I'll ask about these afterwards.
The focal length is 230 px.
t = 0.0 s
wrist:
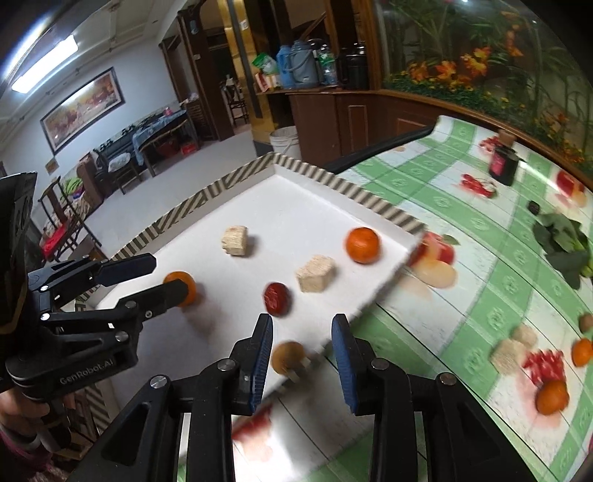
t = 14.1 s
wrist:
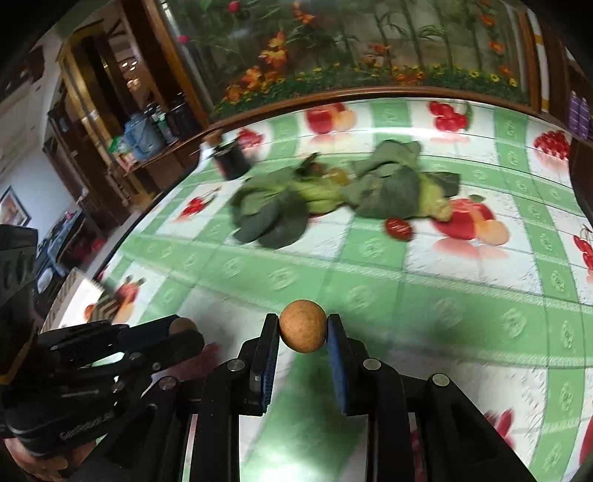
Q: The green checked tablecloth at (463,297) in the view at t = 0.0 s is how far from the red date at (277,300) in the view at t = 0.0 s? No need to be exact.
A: 6 in or so.
